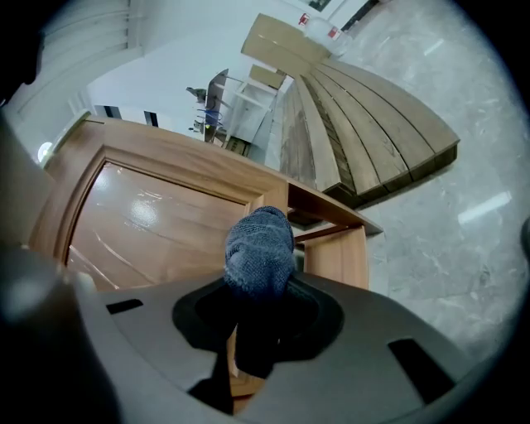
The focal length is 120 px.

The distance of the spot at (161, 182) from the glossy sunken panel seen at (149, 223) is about 4.4 centimeters.
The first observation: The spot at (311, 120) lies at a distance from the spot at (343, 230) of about 55.3 centimeters.
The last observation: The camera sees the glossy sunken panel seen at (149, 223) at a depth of 9.2 centimeters.
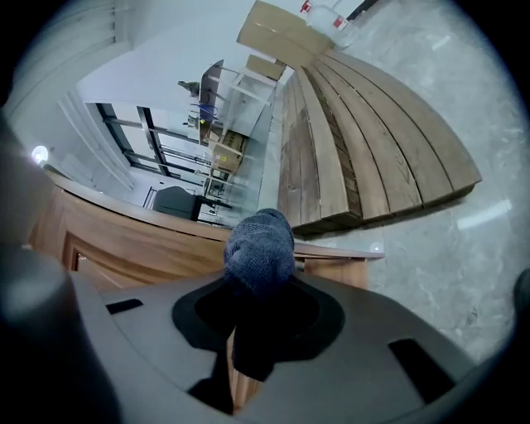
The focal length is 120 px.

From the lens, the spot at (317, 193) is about 38.2 centimeters away.
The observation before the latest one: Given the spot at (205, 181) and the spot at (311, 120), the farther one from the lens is the spot at (311, 120).
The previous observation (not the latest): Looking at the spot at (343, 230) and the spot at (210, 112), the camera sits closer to the spot at (343, 230).
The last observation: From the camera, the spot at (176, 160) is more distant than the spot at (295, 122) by 289.7 centimeters.
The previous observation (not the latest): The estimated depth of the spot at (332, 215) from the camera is 24.8 centimeters.
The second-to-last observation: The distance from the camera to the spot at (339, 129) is 46.1 centimeters.
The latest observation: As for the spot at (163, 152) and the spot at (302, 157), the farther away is the spot at (163, 152).
